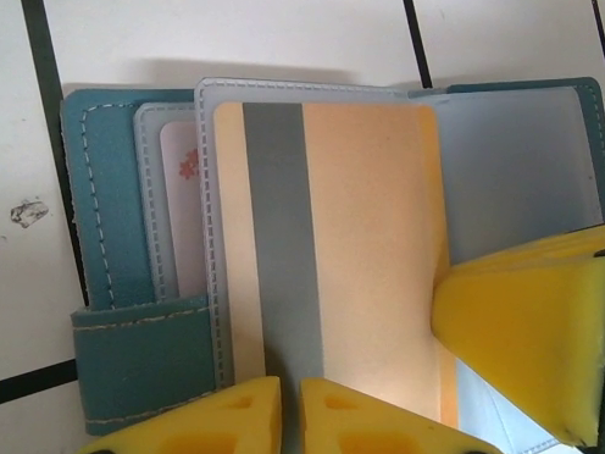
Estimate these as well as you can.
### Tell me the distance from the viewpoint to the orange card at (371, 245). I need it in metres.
0.104 metres.

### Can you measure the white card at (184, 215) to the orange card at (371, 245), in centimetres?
4.0 centimetres.

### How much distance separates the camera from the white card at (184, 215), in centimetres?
9.1 centimetres.

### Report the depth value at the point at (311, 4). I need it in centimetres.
12.3 centimetres.

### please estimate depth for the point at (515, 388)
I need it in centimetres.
9.2 centimetres.

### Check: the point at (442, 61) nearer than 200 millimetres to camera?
Yes.

